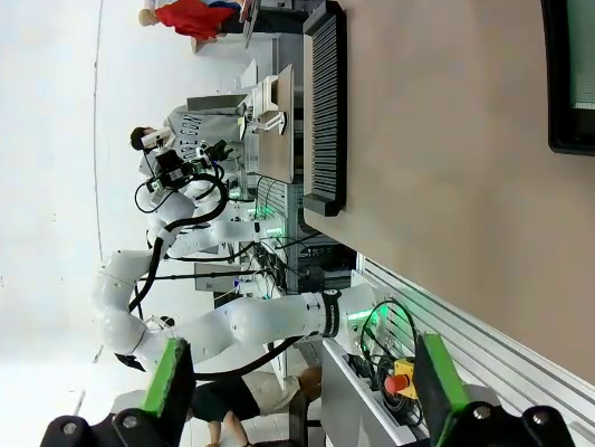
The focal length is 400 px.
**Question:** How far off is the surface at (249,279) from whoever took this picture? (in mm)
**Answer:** approximately 2930mm

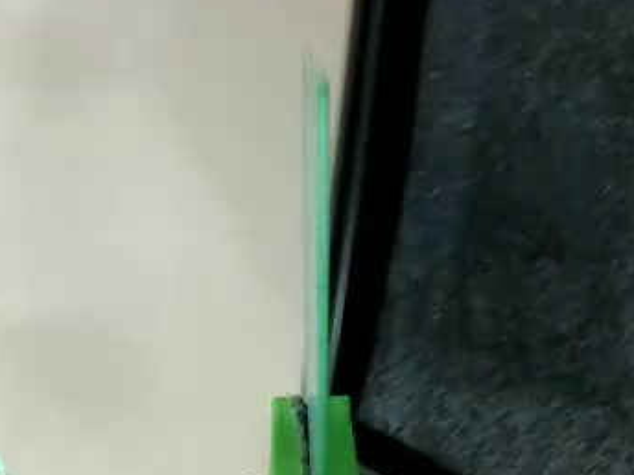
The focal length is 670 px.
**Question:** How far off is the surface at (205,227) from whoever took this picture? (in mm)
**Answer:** approximately 285mm

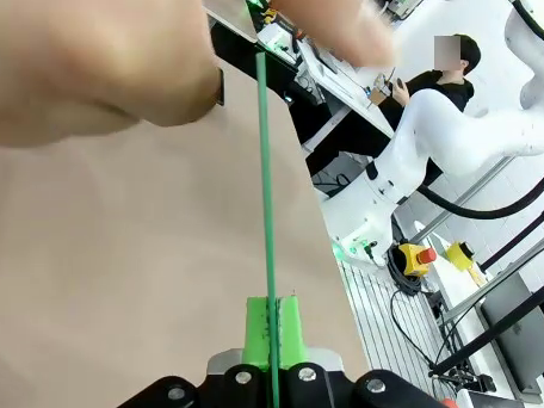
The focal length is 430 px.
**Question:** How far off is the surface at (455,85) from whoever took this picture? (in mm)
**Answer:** approximately 2128mm

